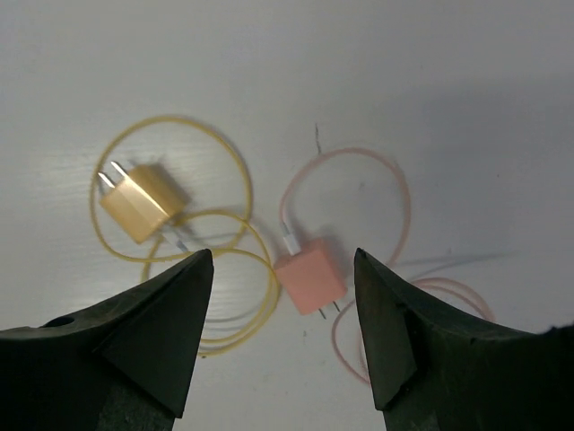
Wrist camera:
Query: right or left: where does the yellow plug at (142,204) have to go to get to the pink plug at (309,278)?
Result: Right
Query: Toward the pink plug at (309,278) in the image: is the yellow plug at (142,204) moved up or down?
Result: Down
